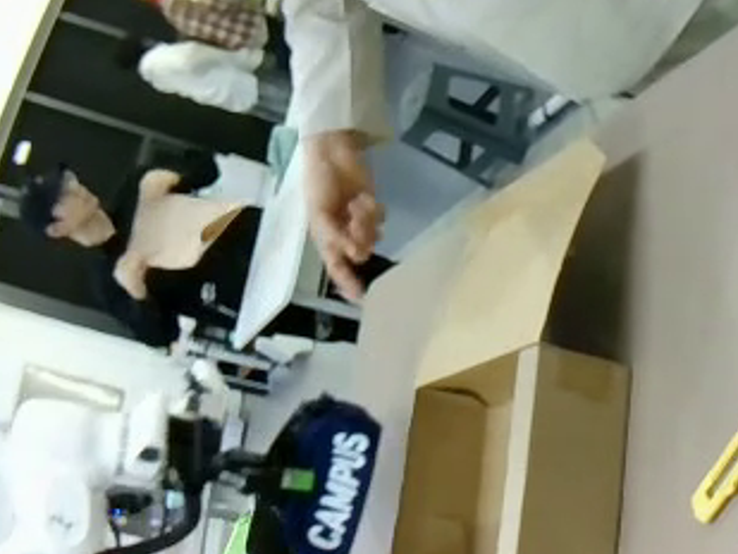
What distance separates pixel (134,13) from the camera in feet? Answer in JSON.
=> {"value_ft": 21.3}
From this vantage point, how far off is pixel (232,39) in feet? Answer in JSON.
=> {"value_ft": 19.7}
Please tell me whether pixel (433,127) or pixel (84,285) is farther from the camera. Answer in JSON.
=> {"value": "pixel (84,285)"}
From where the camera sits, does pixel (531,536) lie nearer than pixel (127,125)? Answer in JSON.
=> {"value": true}
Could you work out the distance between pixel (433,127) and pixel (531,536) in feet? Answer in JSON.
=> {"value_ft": 8.6}
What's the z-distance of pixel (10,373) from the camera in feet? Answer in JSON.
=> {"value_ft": 19.2}
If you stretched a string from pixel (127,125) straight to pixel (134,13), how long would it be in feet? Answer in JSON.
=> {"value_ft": 2.9}
